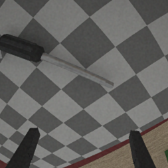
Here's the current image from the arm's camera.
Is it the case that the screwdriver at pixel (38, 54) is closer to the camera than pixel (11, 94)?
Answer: Yes.
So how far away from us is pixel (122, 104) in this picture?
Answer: 17.2 cm.
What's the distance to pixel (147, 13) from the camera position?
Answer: 11.8 cm.
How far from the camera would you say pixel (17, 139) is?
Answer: 22.3 cm.
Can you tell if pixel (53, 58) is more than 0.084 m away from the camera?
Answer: Yes.
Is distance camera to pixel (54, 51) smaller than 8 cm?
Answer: No.
